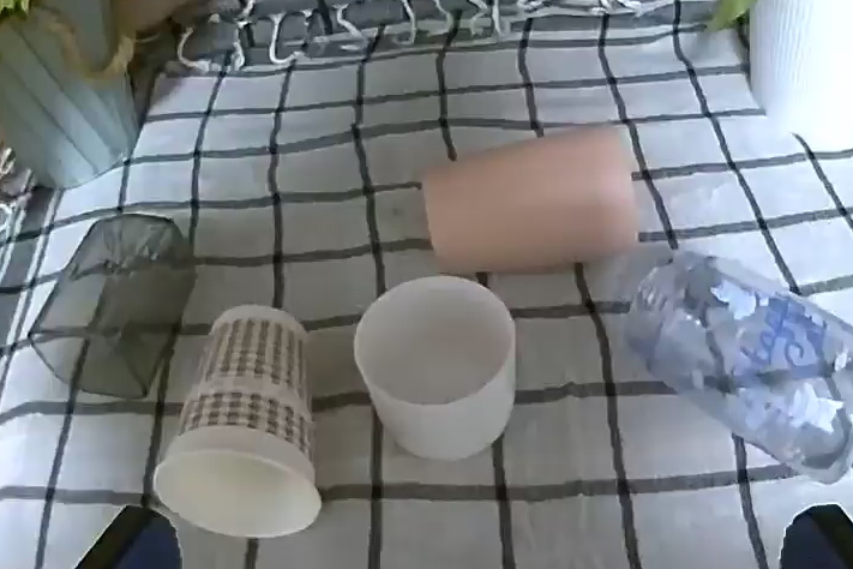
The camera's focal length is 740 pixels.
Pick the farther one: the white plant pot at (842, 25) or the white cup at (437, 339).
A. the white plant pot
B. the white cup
A.
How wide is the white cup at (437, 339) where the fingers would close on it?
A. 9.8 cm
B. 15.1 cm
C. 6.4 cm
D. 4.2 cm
C.
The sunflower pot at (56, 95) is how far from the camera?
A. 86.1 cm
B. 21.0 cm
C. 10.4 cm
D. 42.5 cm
D.
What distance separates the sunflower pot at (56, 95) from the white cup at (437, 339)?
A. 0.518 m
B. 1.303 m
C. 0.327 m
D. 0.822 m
C.
